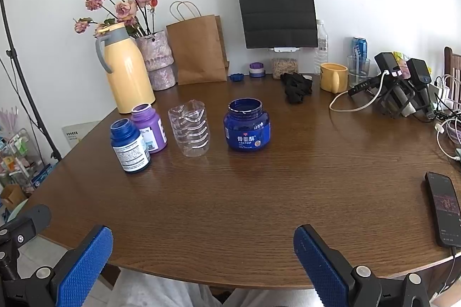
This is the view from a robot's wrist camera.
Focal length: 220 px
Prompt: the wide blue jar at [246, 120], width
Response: About 8.5 cm.

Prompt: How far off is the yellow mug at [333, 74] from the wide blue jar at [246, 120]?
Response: About 38.7 cm.

